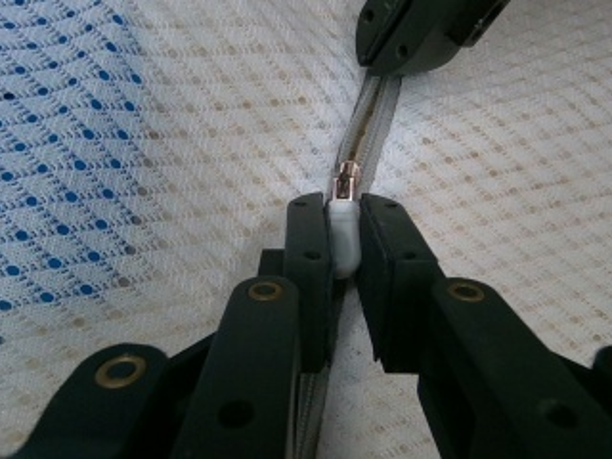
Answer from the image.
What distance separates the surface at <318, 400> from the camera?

Roughly 100 millimeters from the viewpoint.

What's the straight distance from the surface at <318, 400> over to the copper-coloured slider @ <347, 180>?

Looks like 54 millimeters.

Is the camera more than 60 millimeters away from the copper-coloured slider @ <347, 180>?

yes

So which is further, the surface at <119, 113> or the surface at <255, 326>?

The surface at <119, 113> is farther.

